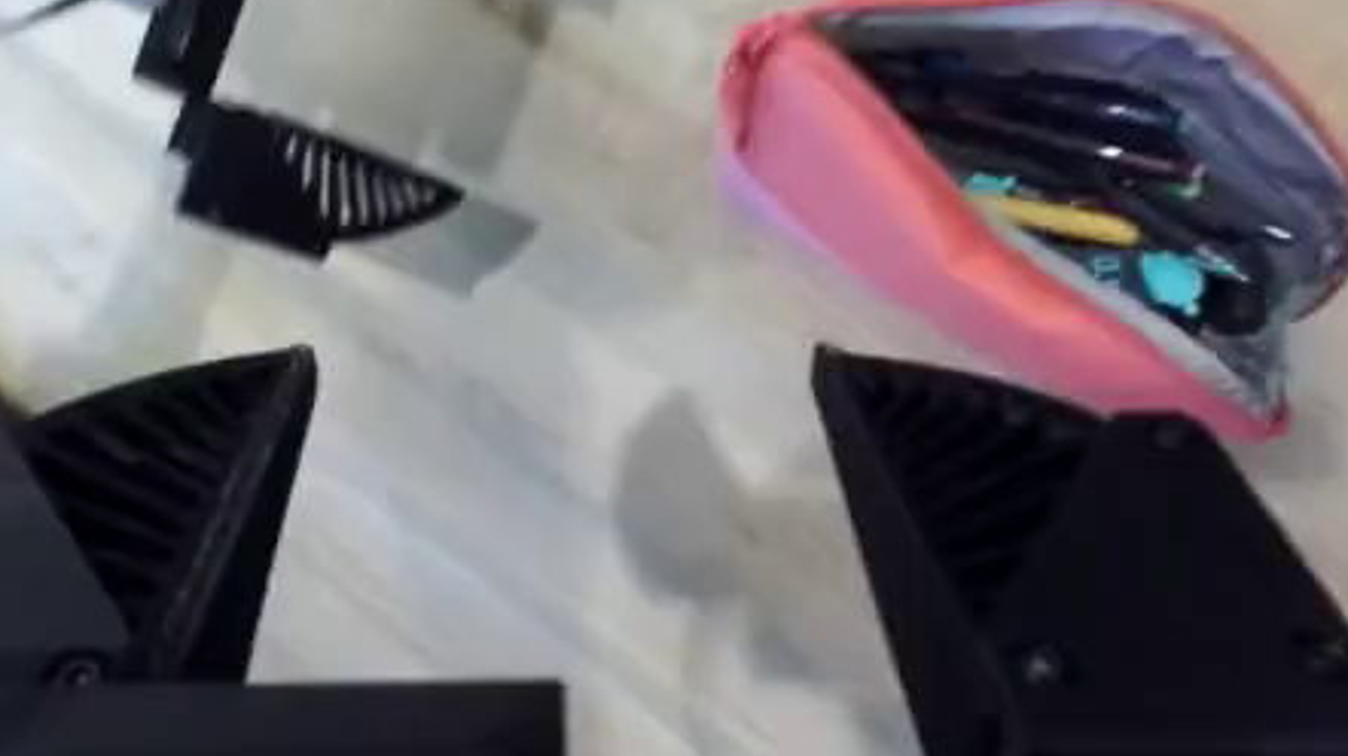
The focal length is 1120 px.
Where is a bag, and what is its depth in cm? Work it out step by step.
Location: (1038, 150)
Edges: (748, 31), (1332, 293)
Apparent size = sqrt((1332 - 748)^2 + (293 - 31)^2) = 640 px
Actual size: about 21.6 cm
Distance from the camera = focal length * actual size / apparent size = 1120 * 21.6 / 640 = 37.8 cm
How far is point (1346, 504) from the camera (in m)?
0.41
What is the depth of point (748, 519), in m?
0.46
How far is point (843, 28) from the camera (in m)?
0.40
